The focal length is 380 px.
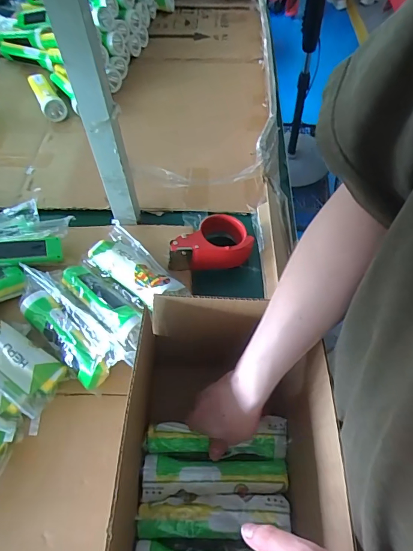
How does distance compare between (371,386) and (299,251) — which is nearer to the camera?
(371,386)

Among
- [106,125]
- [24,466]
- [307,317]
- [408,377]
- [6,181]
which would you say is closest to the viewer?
[408,377]

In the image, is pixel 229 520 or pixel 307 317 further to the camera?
pixel 229 520

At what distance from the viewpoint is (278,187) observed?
27.20 inches

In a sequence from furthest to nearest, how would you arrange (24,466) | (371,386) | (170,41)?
(170,41)
(24,466)
(371,386)

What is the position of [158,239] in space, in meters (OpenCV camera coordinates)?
(-0.085, -0.063, 0.663)

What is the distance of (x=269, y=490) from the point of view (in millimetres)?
431

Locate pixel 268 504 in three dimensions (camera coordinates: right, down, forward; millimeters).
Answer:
(68, 252, 416)

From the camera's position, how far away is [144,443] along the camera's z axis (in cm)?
43.5

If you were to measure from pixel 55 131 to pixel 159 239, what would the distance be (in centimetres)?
41.6

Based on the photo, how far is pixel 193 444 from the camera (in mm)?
448

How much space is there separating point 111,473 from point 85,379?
125mm

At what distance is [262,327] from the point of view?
1.191 ft

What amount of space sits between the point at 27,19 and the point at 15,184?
0.561m

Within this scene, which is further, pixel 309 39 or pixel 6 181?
pixel 309 39

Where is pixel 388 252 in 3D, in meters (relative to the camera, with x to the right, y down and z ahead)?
(0.117, -0.015, 0.244)

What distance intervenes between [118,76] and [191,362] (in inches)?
30.33

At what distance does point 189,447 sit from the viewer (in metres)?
0.448

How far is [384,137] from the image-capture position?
9.75 inches

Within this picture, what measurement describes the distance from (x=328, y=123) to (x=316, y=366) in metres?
0.234

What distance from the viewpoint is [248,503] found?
41.8 cm

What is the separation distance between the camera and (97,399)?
0.525 m

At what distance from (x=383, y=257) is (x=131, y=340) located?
1.222 ft
